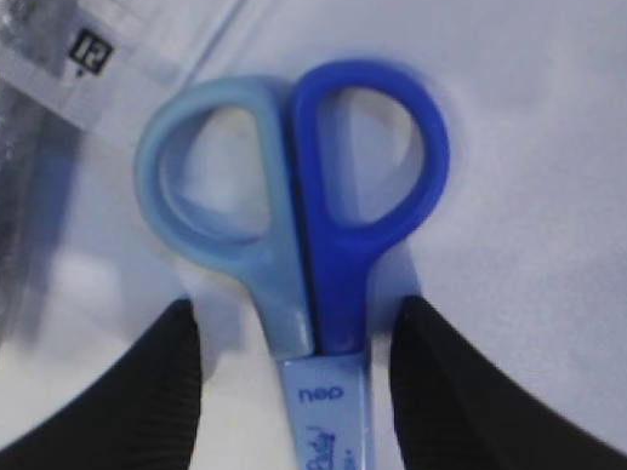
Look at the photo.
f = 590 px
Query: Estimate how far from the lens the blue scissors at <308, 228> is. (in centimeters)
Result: 10.4 cm.
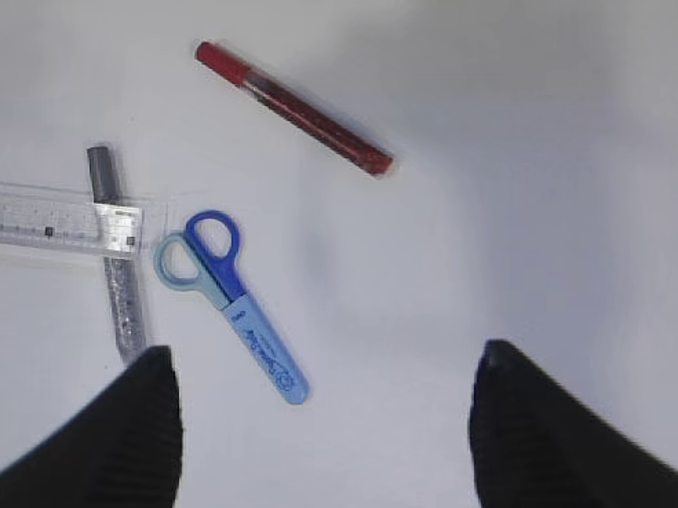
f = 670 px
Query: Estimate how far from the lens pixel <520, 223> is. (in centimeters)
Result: 37.1 cm.
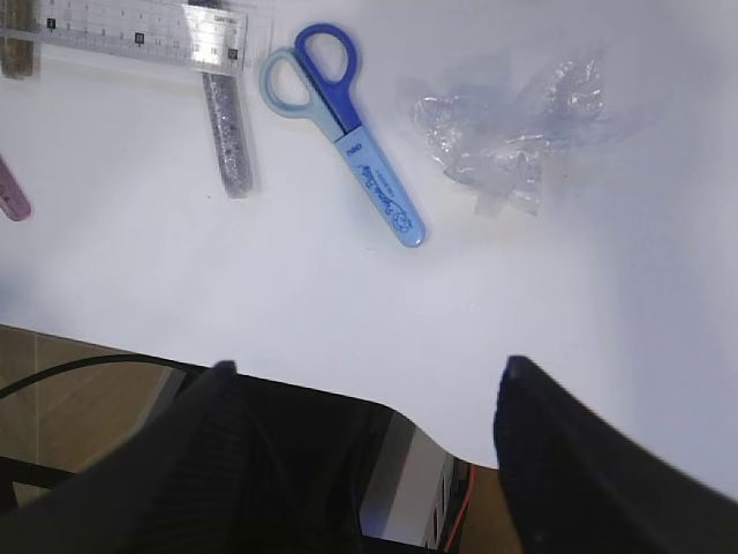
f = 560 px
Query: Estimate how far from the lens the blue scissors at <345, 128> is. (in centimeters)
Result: 29.0 cm.
